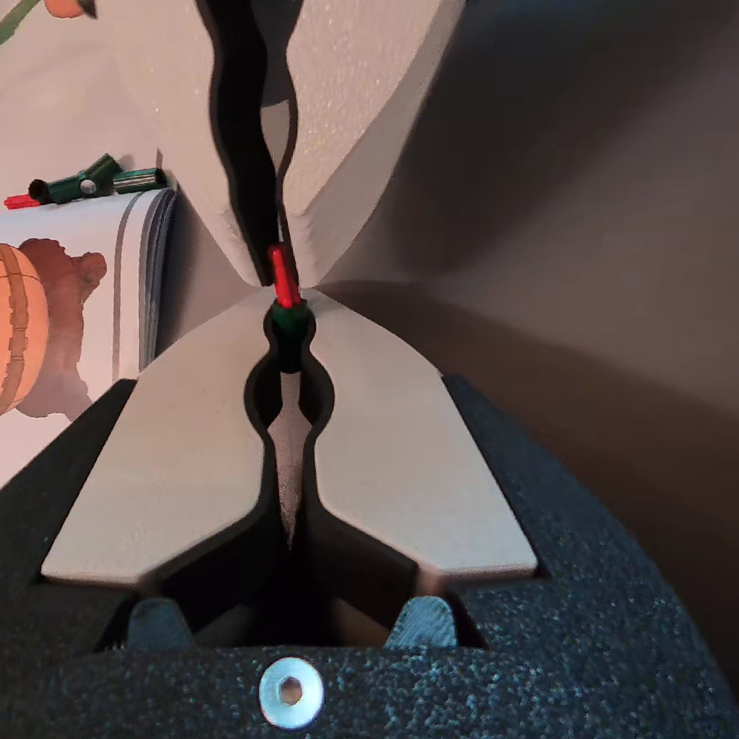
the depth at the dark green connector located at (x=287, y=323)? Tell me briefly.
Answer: 11.2 cm from the camera.
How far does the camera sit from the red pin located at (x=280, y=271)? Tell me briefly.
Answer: Close to 10.3 cm.
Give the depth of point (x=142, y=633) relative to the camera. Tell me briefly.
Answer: It's roughly 5.7 cm from the lens.
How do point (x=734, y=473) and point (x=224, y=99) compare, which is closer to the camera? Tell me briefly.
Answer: Point (x=224, y=99).
